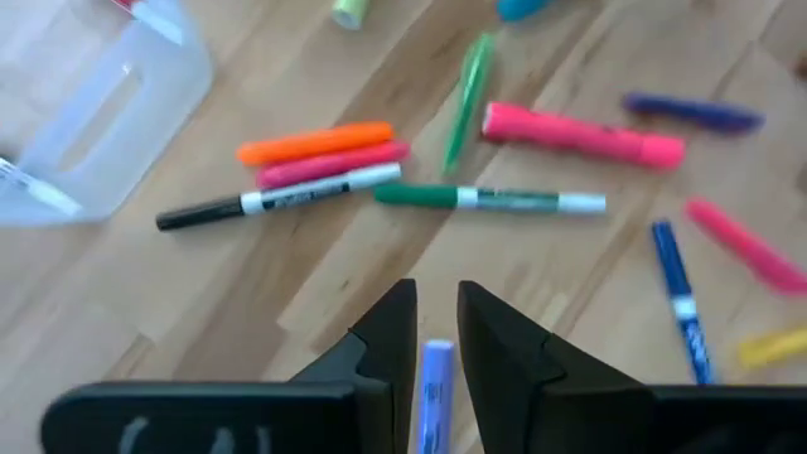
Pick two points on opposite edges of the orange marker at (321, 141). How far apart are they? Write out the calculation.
Real span ≈ 8.8 cm
Edges: (239, 157), (391, 129)
Span in the image = sqrt((391 - 239)^2 + (157 - 129)^2) = 155 px
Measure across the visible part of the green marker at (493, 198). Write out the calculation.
Real span ≈ 13.6 cm
Edges: (374, 194), (605, 203)
Span in the image = sqrt((605 - 374)^2 + (203 - 194)^2) = 231 px
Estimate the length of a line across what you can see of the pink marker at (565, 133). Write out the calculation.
Real span ≈ 12.1 cm
Edges: (484, 119), (684, 154)
Span in the image = sqrt((684 - 484)^2 + (154 - 119)^2) = 203 px
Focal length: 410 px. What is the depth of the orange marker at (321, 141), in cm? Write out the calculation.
Distance from the camera = focal length * real span / span in the image = 410 * 8.8 / 155 = 23.3 cm
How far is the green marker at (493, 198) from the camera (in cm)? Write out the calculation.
Distance from the camera = focal length * real span / span in the image = 410 * 13.6 / 231 = 24.1 cm
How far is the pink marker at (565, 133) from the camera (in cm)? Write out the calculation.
Distance from the camera = focal length * real span / span in the image = 410 * 12.1 / 203 = 24.4 cm
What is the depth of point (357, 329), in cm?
7.5
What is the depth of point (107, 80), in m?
0.231
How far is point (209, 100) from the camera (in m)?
0.236
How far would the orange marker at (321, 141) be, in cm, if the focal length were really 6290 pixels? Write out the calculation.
Distance from the camera = focal length * real span / span in the image = 6290 * 8.8 / 155 = 357.1 cm
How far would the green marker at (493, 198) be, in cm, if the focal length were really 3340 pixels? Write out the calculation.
Distance from the camera = focal length * real span / span in the image = 3340 * 13.6 / 231 = 196.6 cm
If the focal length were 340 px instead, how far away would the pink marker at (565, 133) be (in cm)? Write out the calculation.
Distance from the camera = focal length * real span / span in the image = 340 * 12.1 / 203 = 20.3 cm
